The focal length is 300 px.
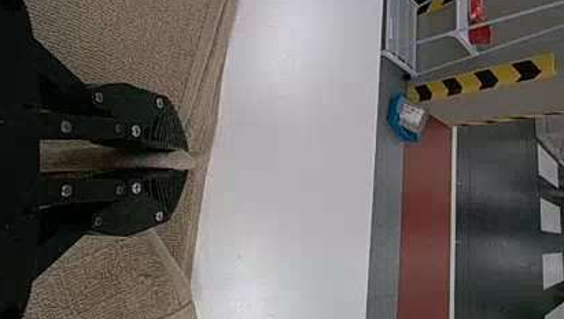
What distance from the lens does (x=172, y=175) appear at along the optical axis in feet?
0.58

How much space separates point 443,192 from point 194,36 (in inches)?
105.55

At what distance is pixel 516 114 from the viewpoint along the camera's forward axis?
2103 mm

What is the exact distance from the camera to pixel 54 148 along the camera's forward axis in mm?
158

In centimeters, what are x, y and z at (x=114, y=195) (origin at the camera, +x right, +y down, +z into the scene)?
(-7.8, 1.7, 14.0)

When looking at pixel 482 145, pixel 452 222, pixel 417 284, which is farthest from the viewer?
pixel 482 145

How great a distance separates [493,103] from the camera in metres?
1.98

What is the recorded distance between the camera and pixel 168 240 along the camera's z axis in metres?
0.22

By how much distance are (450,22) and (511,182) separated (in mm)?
3057

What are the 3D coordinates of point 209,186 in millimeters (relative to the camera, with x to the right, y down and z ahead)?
(-61, 23, 250)

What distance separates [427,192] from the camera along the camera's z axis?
226.7 cm

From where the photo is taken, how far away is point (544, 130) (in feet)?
16.69

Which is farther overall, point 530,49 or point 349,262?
point 530,49

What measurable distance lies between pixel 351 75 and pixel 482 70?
179.1 centimetres

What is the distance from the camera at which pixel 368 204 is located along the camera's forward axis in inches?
14.99

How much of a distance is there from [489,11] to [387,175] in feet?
3.88

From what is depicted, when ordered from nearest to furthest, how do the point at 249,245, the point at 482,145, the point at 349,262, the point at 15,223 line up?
the point at 15,223
the point at 249,245
the point at 349,262
the point at 482,145

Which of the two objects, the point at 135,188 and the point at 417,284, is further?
the point at 417,284

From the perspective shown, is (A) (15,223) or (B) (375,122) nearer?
(A) (15,223)

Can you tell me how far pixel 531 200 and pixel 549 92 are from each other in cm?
392.6

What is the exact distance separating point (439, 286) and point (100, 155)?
2752 millimetres

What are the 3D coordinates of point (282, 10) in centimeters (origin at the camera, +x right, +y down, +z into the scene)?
(0.0, -15.6, 30.8)

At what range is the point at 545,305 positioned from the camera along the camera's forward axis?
479.0 centimetres
